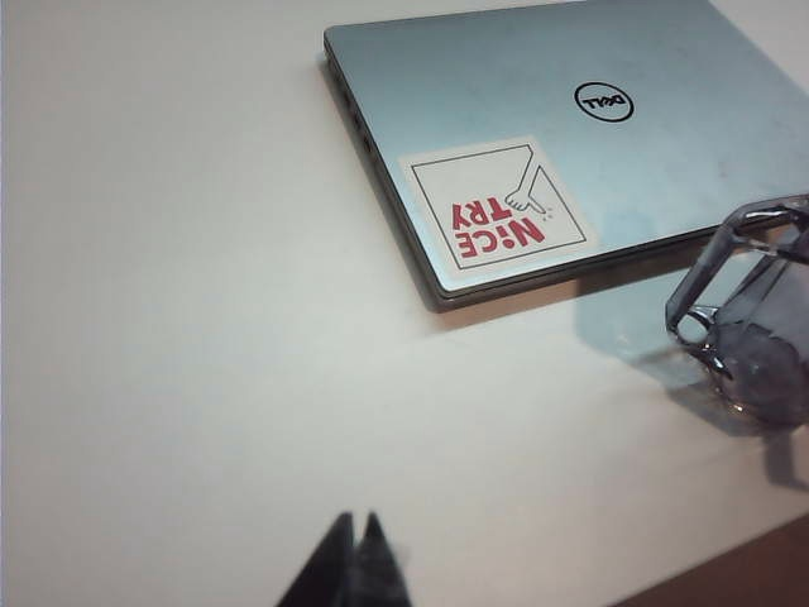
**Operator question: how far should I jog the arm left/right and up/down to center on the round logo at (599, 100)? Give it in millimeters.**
Right 128 mm, then up 13 mm.

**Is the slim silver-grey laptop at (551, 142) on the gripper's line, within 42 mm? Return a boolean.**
False

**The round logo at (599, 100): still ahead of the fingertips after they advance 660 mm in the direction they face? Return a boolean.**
False

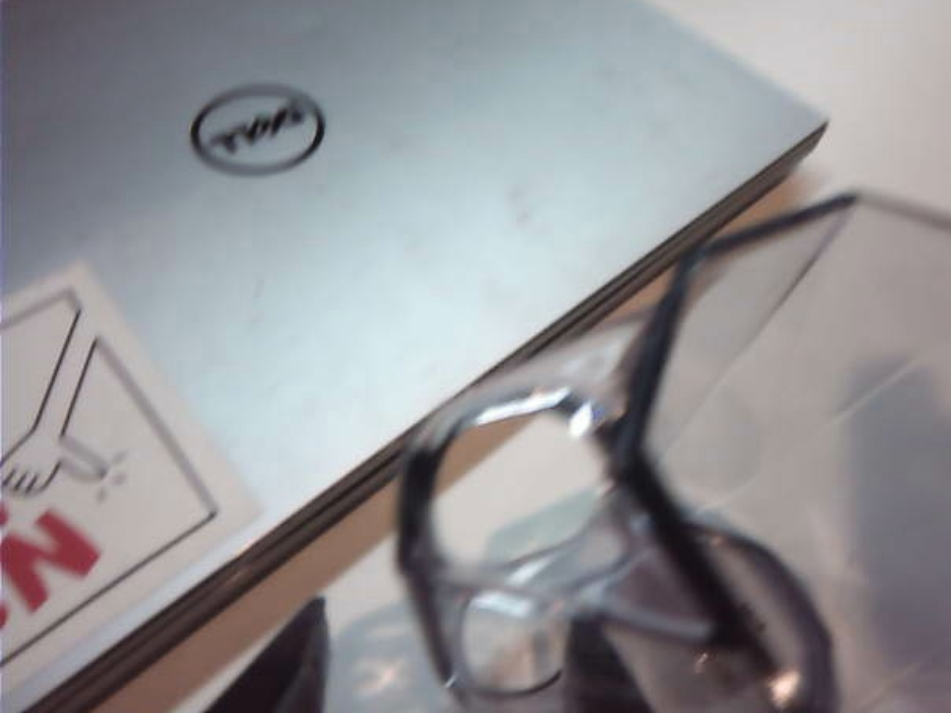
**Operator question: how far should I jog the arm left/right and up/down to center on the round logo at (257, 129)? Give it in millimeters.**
Left 74 mm, then up 27 mm.

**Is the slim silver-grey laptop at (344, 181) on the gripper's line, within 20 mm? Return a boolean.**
False

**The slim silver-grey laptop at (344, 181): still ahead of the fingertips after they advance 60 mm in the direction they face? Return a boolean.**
True

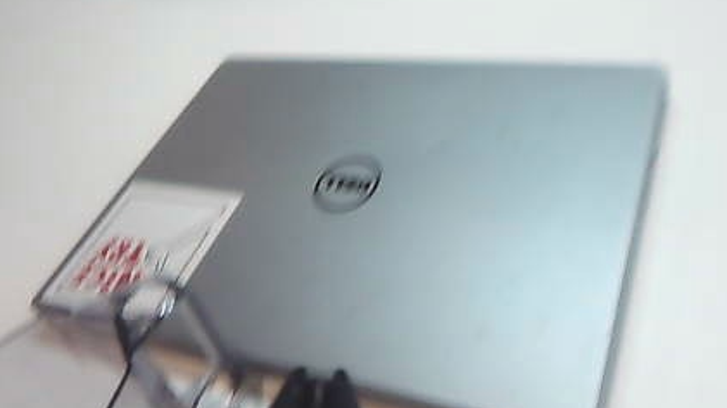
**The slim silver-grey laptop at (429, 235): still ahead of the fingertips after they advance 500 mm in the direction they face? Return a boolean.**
False

